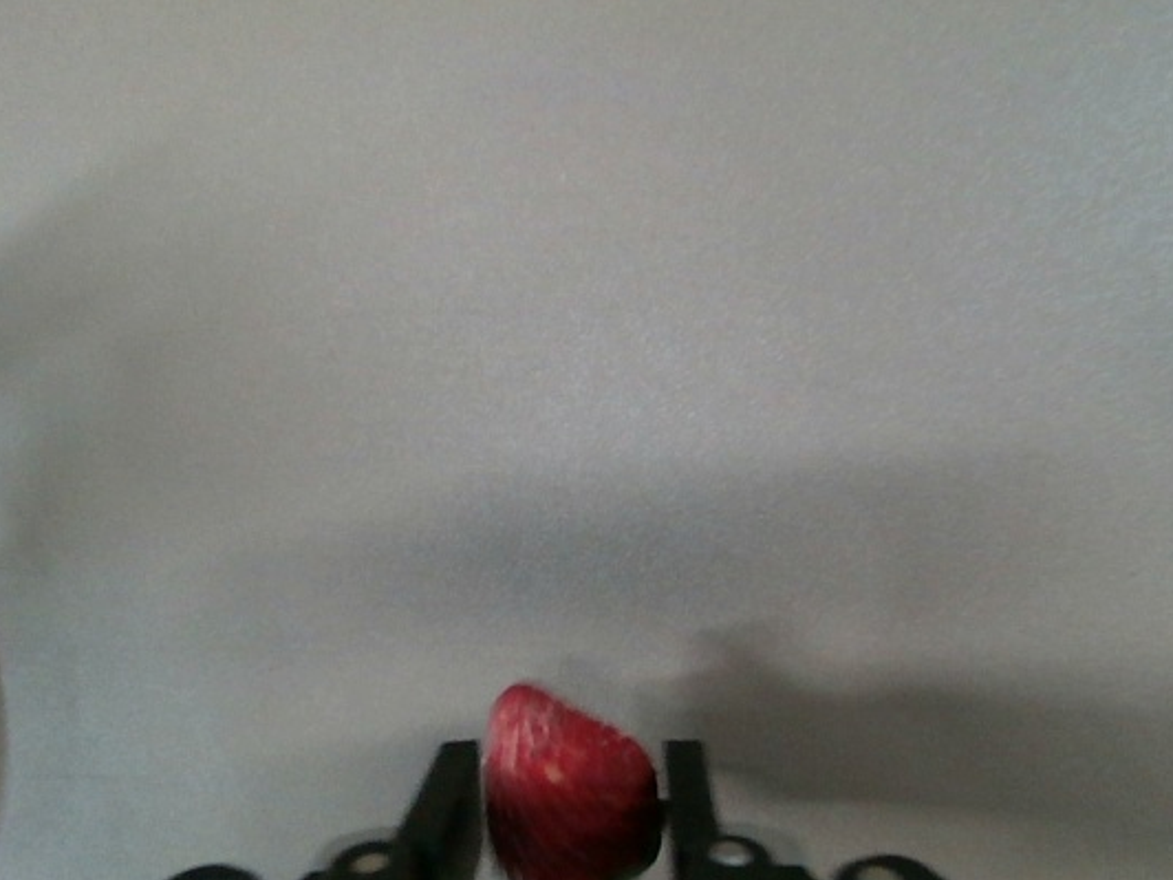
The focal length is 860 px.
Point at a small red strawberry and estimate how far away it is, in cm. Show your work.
Pixel: (569, 781)
Endpoints: (485, 805), (656, 786)
Apparent size = √((656 − 485)² + (805 − 786)²) = 172 px
Real size ≈ 3.0 cm
Depth = focal length × real size ÷ apparent size = 860 × 3.0 ÷ 172 = 15.0 cm
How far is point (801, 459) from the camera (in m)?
0.169
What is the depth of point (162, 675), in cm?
25.9
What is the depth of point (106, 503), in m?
0.261
